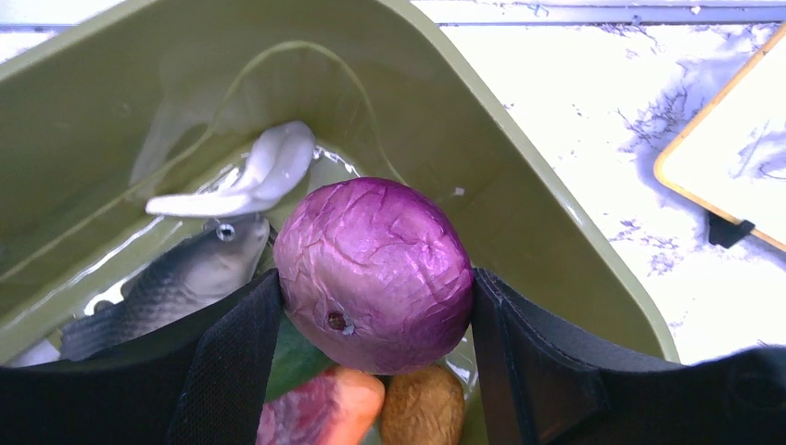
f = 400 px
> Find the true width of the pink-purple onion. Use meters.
I'd put it at 0.062 m.
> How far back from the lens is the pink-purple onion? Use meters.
It's roughly 0.118 m from the lens.
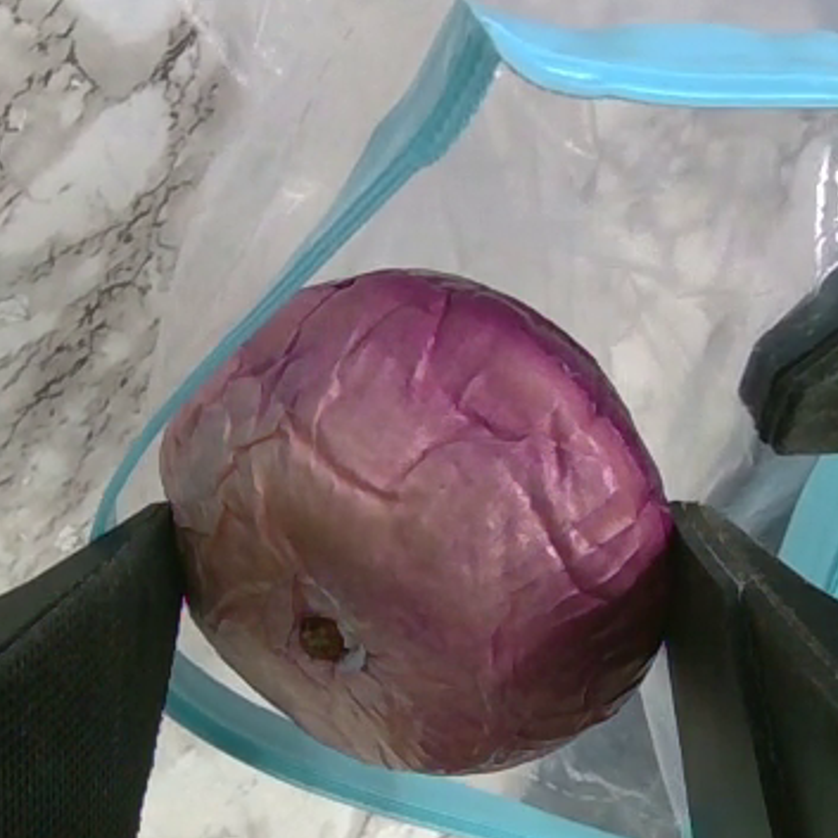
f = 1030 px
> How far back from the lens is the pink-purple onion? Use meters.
It's roughly 0.116 m from the lens.
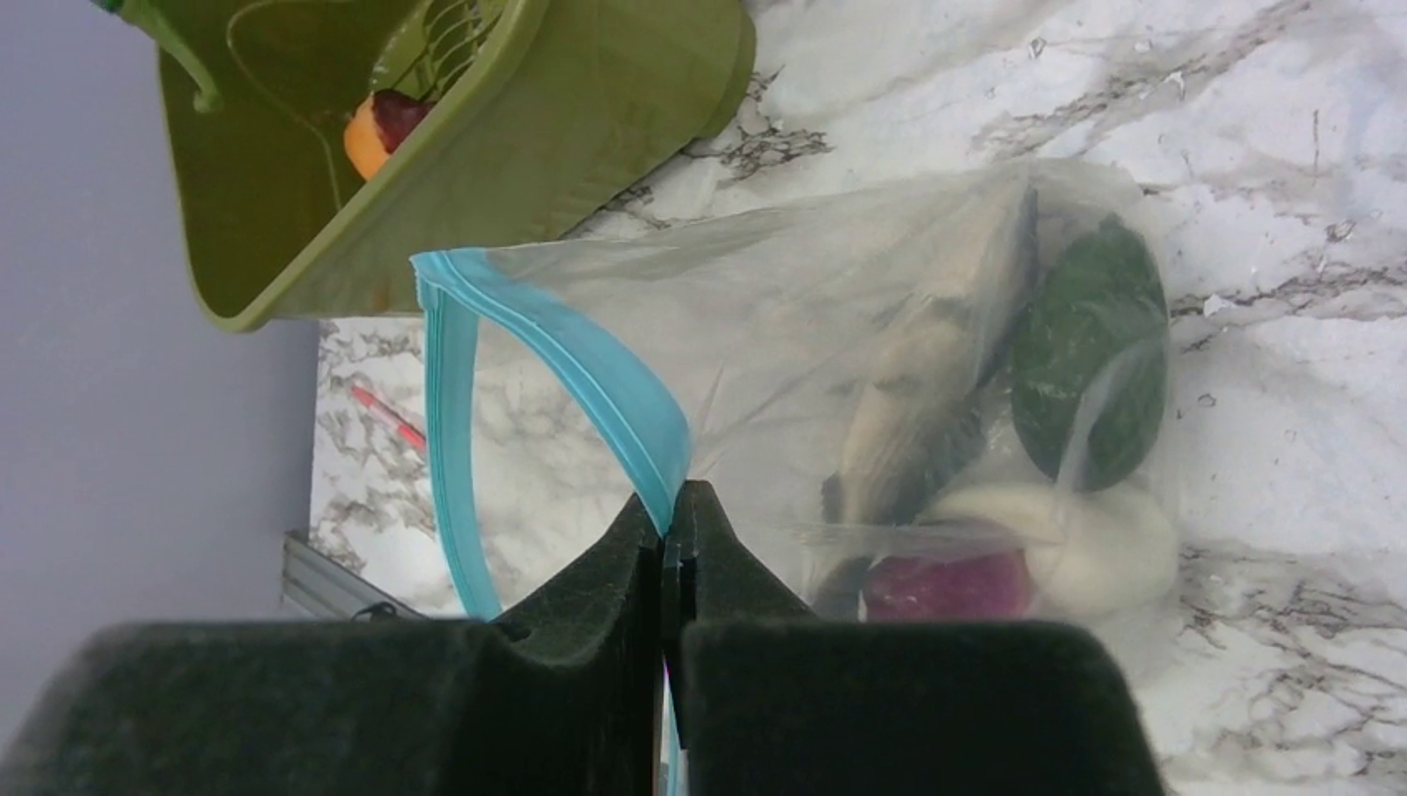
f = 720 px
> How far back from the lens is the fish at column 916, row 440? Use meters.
It's roughly 0.273 m from the lens.
